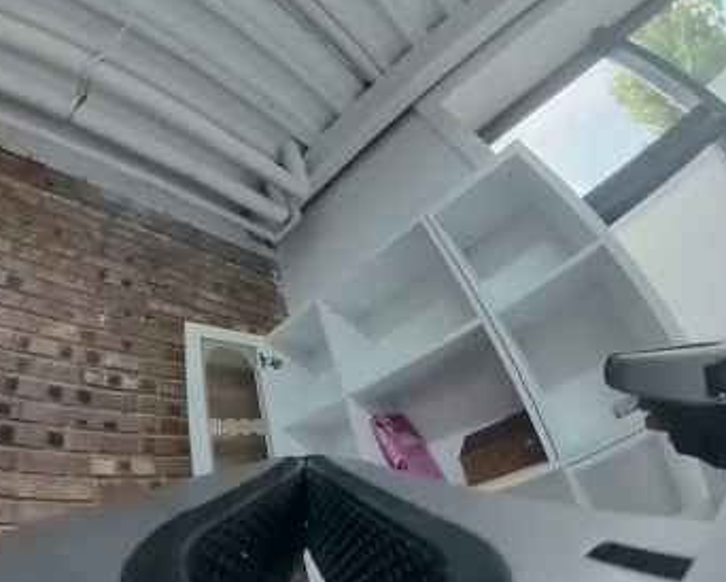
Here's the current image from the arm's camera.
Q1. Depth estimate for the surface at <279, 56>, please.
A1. Close to 120.3 centimeters.

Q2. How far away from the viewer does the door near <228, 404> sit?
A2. Close to 81.9 centimeters.

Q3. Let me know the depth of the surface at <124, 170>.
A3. Estimated at 94.8 centimeters.

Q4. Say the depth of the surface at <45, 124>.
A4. It's 70.5 centimeters away.

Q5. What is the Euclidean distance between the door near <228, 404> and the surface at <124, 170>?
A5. Just about 93.8 centimeters.

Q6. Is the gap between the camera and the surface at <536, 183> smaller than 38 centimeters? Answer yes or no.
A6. No

